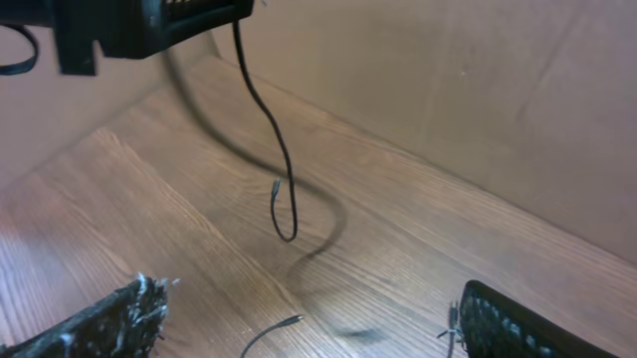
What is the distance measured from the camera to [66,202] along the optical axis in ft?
2.390

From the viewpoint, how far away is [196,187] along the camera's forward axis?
706mm

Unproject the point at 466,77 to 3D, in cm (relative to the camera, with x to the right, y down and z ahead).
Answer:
(22.9, -15.3, 48.7)

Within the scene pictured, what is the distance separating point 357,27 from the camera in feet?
1.854

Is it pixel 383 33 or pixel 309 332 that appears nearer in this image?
pixel 309 332

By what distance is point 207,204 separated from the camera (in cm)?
67.5

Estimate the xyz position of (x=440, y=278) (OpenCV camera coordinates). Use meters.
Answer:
(0.204, 0.166, 0.527)

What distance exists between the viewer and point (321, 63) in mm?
692

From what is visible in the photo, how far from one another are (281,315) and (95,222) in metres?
0.463

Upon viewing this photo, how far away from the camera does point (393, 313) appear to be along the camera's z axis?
50.4 centimetres

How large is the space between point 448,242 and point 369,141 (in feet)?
0.898

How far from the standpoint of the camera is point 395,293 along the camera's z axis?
0.521 meters

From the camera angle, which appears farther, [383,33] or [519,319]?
[383,33]

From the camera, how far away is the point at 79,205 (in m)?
0.717

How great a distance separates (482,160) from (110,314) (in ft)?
2.010

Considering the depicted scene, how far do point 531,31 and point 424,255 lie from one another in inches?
14.20

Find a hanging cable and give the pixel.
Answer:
(265,110)

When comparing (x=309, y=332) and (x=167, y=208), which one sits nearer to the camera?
(x=309, y=332)
